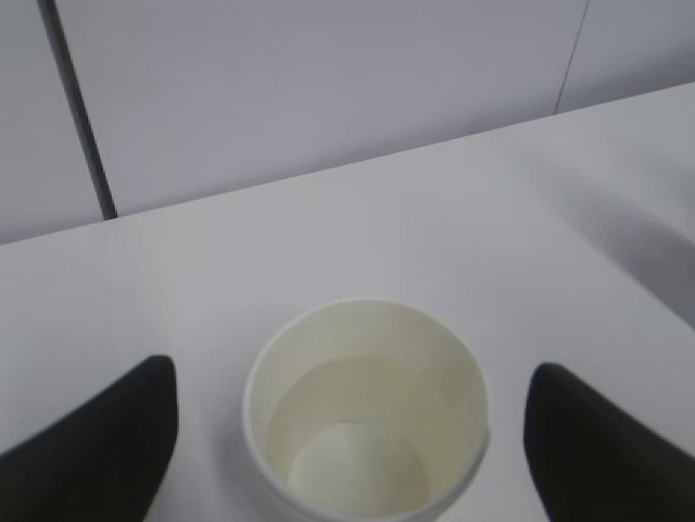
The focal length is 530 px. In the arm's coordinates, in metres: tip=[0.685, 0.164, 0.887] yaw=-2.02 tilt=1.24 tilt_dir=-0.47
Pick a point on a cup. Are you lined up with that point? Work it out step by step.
Cup: at (366, 406)
Going straight down, the gripper lands: below the picture
Offset right in the picture ≈ 0.010 m
Offset up in the picture ≈ 0.055 m
Picture right, in the arm's axes = (cos(yaw), sin(yaw)) = (cos(-2.02), sin(-2.02)) = (-0.434, -0.901)
Picture up, in the arm's axes = (-sin(yaw), cos(yaw)) = (0.901, -0.434)
Move = offset right × picture right + offset up × picture up = 0.010 × (-0.434, -0.901) + 0.055 × (0.901, -0.434) = (0.045, -0.033) m
New position = tip + move = (0.685, 0.164) + (0.045, -0.033) = (0.730, 0.131) m
Length of the move = √(0.045² + (-0.033)²) = 0.056 m
Lined up (within 0.02 m)? 0.056 ≥ 0.02, so no
